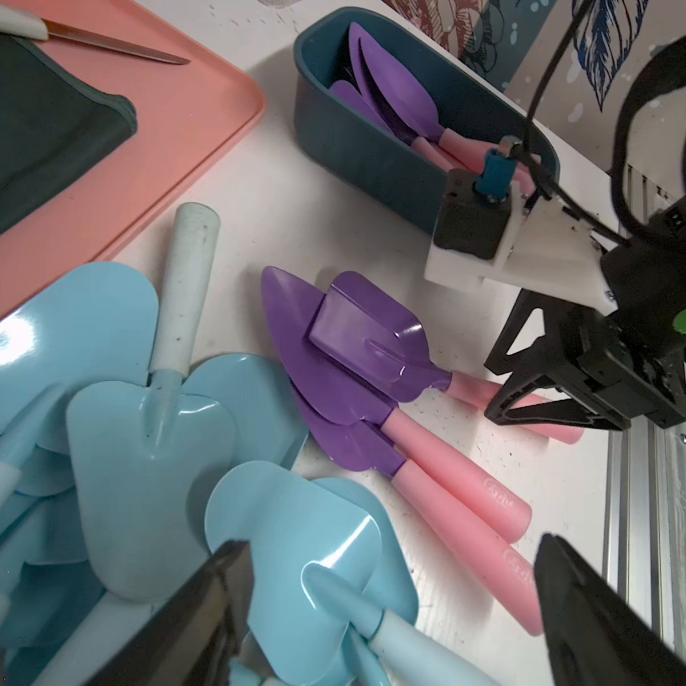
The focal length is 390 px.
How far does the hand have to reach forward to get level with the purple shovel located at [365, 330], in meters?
0.164 meters
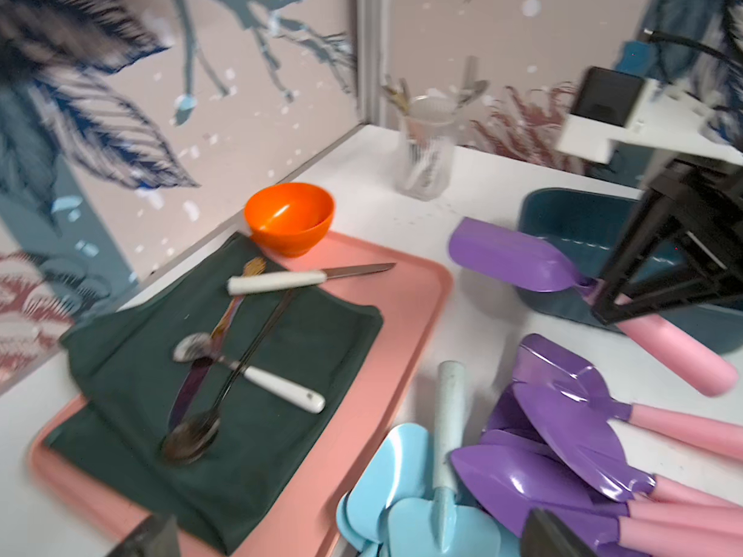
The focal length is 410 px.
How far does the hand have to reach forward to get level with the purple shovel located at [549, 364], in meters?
0.251 meters
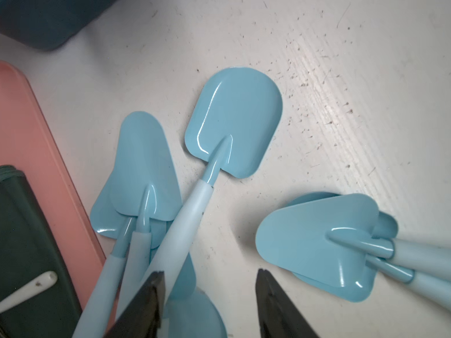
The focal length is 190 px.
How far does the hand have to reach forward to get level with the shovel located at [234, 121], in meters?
0.113 meters
